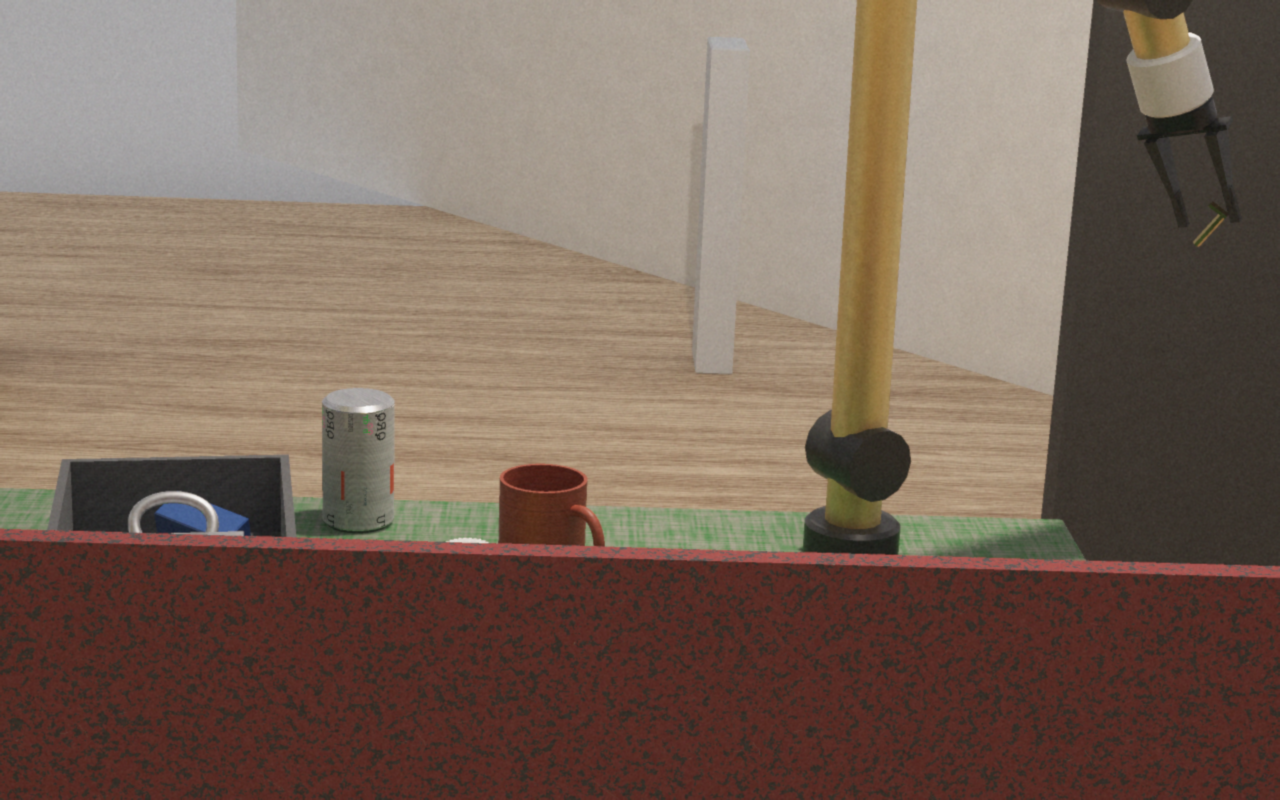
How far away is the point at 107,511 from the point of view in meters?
1.97

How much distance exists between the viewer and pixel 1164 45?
2.01 metres

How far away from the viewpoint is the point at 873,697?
1429mm

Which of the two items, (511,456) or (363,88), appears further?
(363,88)

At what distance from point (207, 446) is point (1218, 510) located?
2052 mm

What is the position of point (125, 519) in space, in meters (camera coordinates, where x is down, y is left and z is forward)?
(0.108, 0.463, 1.970)

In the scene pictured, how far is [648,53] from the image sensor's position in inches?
221.50

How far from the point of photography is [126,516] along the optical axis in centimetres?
196.9

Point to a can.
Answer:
(358, 460)

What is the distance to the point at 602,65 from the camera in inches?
226.94

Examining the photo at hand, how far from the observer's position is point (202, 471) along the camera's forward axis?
196.9 cm

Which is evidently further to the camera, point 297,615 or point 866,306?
point 866,306

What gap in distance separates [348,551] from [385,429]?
60.8 cm

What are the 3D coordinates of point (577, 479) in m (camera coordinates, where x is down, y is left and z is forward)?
(0.069, 0.054, 1.896)

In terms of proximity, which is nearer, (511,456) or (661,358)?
(511,456)

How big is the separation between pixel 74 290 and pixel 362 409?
3.60 m

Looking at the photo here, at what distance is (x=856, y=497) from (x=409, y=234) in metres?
4.24

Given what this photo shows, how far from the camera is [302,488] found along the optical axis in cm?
408.6
